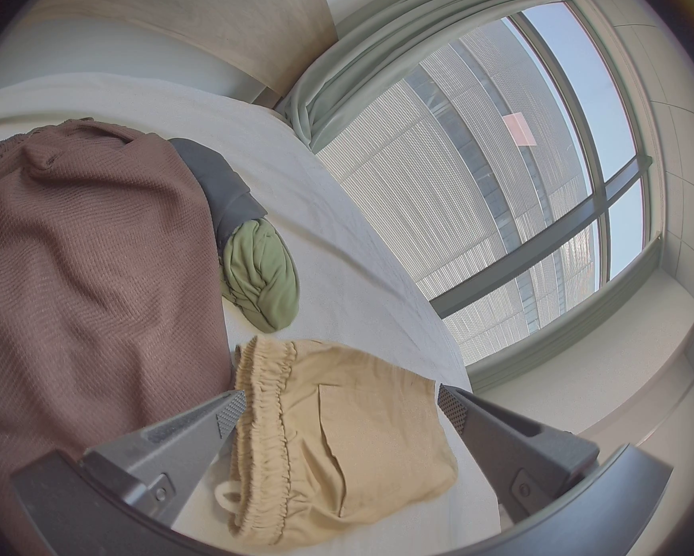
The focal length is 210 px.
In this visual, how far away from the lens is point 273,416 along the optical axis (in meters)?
0.12

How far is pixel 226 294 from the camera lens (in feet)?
0.61

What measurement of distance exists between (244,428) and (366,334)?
11.54 inches

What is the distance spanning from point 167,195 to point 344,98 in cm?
100.5

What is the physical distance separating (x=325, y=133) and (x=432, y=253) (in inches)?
37.83

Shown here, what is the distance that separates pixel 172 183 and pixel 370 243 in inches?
27.31

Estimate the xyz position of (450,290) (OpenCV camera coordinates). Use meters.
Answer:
(0.759, 0.084, 1.421)

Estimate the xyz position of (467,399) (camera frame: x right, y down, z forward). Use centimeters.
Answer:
(5.0, 4.9, 6.9)

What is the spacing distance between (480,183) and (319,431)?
1.38 meters

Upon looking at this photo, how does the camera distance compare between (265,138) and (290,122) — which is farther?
(290,122)

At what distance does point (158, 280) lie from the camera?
103 mm

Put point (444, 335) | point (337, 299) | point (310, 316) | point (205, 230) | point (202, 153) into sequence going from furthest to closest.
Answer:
point (444, 335) > point (337, 299) > point (310, 316) > point (202, 153) > point (205, 230)

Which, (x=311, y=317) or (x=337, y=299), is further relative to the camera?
(x=337, y=299)

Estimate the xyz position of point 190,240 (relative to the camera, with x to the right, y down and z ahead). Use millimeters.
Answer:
(-124, -31, 137)

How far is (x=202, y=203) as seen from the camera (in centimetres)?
15.4

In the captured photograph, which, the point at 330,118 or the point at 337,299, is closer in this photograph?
the point at 337,299

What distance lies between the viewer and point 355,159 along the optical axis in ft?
3.49

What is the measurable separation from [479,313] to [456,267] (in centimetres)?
51.3

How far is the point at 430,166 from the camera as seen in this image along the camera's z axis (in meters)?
1.04

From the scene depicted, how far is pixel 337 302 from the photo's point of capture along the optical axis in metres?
0.35

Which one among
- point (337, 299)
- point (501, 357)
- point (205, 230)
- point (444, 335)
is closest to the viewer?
point (205, 230)

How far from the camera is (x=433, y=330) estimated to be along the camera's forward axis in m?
0.92

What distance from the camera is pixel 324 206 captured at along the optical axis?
57.1 centimetres
